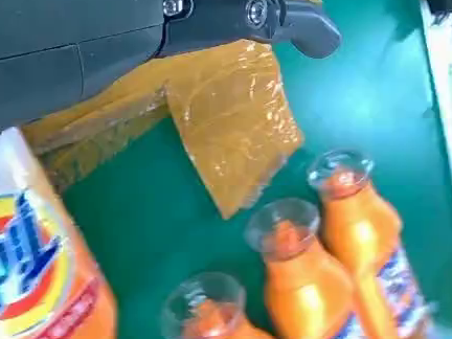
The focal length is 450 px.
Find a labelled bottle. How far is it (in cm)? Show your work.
Position in the image: (332, 311)
Endpoints: (273, 320), (354, 293)
Size in pixels = √((354 − 273)² + (320 − 293)²) = 85 px
Actual size ≈ 7.4 cm
Depth = focal length × actual size / size in pixels = 450 × 7.4 / 85 = 39.2 cm
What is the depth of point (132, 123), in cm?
29.7
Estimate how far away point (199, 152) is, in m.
0.34
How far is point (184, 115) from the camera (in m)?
0.32
